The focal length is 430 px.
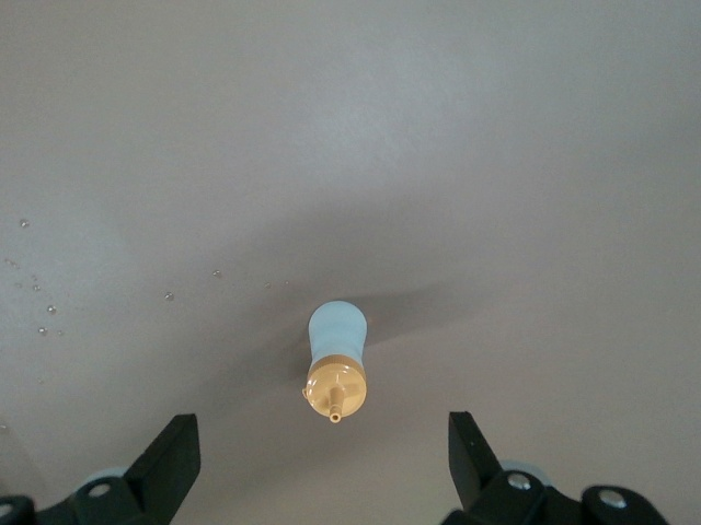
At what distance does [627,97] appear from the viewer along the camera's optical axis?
1.562ft

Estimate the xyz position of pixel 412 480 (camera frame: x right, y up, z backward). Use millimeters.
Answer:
(81, -296, -575)

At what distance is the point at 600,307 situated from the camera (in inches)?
20.84

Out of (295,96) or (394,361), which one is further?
(394,361)

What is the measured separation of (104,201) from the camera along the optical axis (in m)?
0.486

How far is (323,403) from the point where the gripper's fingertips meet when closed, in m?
0.217

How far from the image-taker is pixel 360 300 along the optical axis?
519 mm

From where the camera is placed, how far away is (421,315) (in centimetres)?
52.5

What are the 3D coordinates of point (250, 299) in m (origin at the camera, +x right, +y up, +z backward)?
(-0.125, -0.043, -0.515)

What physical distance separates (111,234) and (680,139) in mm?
673

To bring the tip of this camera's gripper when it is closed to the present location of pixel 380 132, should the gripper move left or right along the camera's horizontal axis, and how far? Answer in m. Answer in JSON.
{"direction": "right", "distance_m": 0.042}

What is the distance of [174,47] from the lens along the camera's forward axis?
45.3 centimetres

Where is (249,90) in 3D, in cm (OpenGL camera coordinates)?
(-11.4, 19.2, -46.4)

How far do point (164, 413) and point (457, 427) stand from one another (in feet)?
1.675

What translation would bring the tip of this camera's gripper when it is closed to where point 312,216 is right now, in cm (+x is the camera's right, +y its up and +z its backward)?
(-3.6, 11.6, -33.2)

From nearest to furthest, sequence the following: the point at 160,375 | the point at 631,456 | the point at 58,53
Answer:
1. the point at 58,53
2. the point at 160,375
3. the point at 631,456

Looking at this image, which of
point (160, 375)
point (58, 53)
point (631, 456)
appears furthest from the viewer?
point (631, 456)

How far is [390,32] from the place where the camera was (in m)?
0.456

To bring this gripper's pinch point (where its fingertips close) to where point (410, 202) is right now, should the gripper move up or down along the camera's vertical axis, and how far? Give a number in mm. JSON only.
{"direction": "up", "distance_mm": 131}

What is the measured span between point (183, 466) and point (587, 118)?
52.5 cm

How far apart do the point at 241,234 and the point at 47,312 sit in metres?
0.260

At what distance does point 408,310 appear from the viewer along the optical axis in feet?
1.718

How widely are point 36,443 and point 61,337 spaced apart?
15.7 cm

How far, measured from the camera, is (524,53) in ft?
1.521

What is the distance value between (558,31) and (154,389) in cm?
63.7

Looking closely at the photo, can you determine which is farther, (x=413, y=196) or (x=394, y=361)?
(x=394, y=361)

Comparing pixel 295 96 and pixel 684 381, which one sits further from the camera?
pixel 684 381
